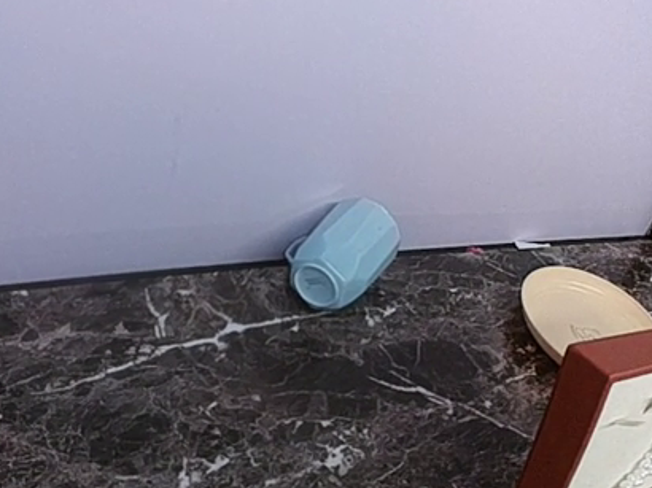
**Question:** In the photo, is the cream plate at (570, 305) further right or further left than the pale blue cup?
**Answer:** right

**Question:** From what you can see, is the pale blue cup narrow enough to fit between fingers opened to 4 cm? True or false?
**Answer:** false

